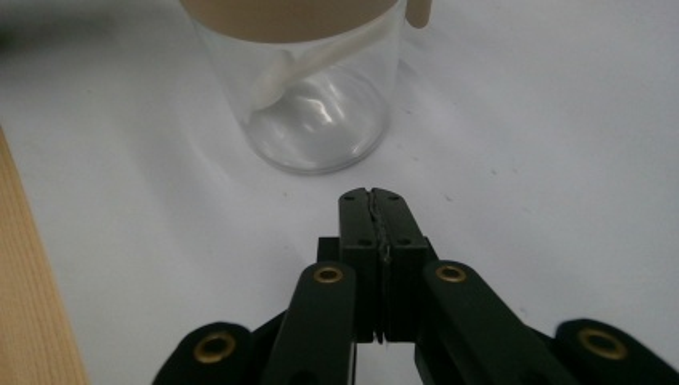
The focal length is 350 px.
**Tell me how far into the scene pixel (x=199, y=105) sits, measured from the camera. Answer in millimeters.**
190 millimetres

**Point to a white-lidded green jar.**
I'd need a view that shows the white-lidded green jar, and this one doesn't.

